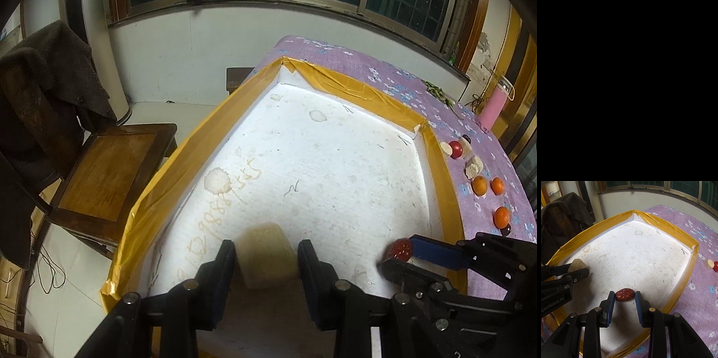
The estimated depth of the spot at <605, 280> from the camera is 14 centimetres.
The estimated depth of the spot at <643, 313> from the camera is 7 centimetres.
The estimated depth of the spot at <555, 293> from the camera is 6 centimetres.
